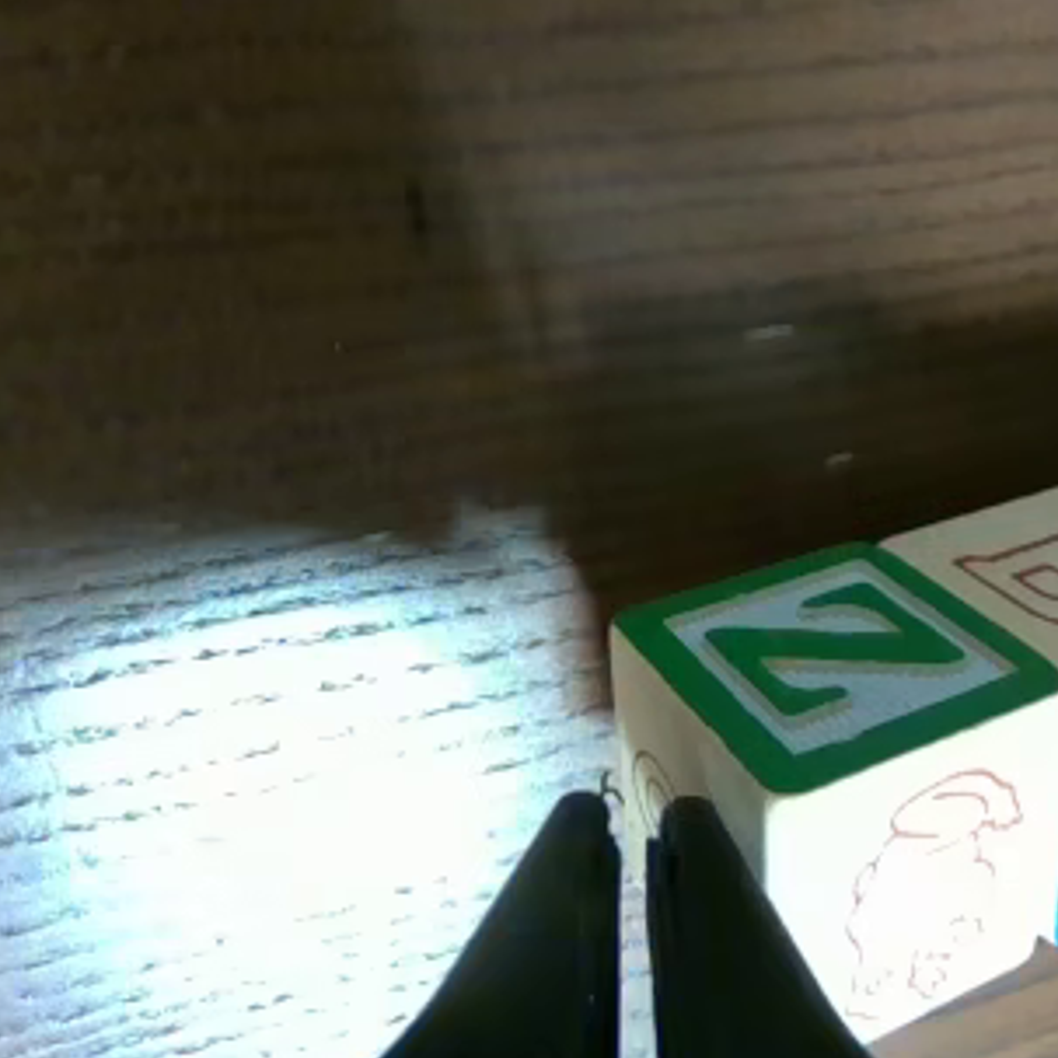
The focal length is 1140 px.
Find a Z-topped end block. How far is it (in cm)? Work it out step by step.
Pixel: (832, 707)
Edges: (667, 601), (1045, 927)
Span in the image = sqrt((1045 - 667)^2 + (927 - 601)^2) = 499 px
True span ≈ 4.4 cm
Distance = focal length * true span / span in the image = 1140 * 4.4 / 499 = 10.1 cm
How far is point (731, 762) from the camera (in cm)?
8.7
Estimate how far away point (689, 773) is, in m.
0.096
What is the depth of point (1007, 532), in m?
0.118
